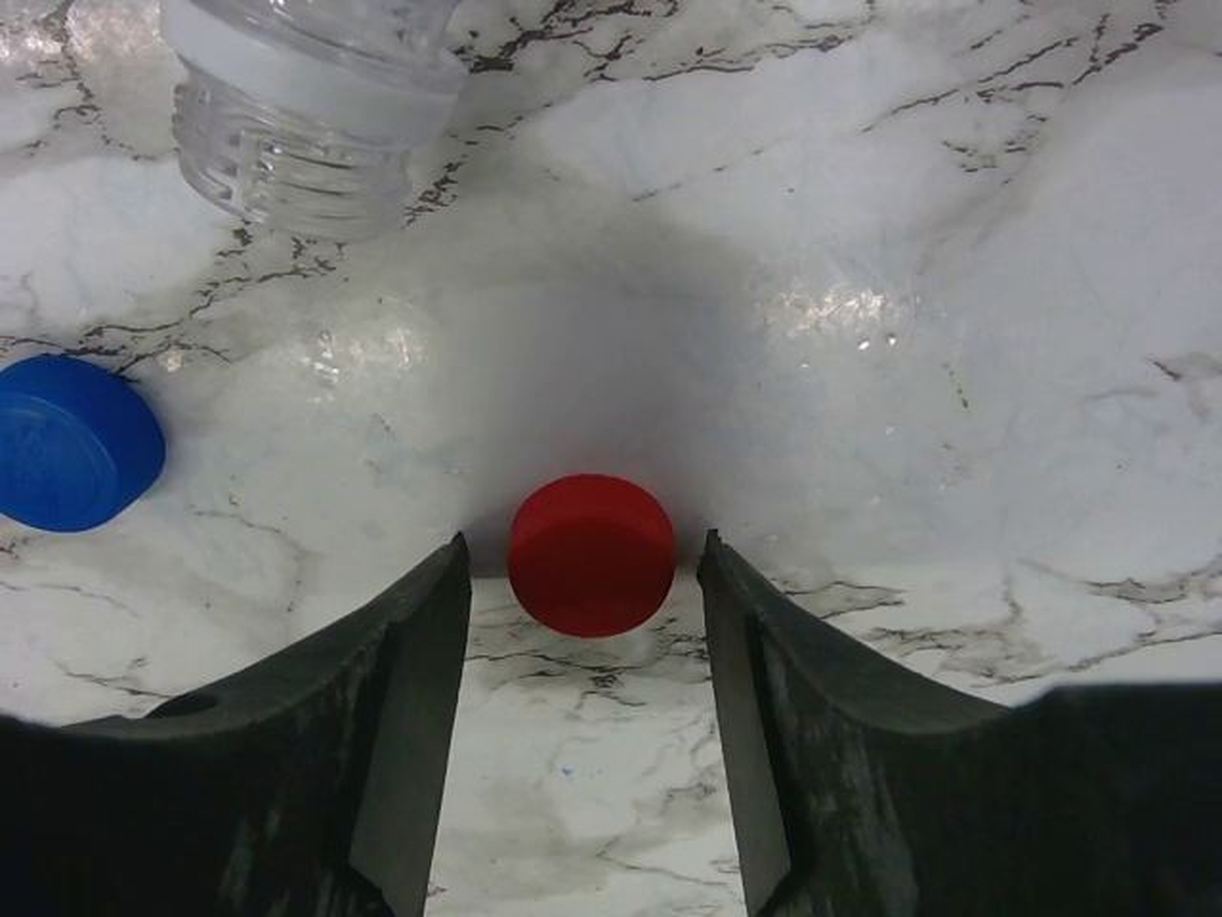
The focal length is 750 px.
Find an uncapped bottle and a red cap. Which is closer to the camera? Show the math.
Uncapped bottle: pixel (316, 115), depth ≈ 7.6 cm
Red cap: pixel (590, 553), depth ≈ 13.8 cm
Depths: 7.6 < 13.8
Answer: uncapped bottle
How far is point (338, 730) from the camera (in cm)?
7.9
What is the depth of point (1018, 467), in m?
0.143
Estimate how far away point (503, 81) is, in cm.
11.0
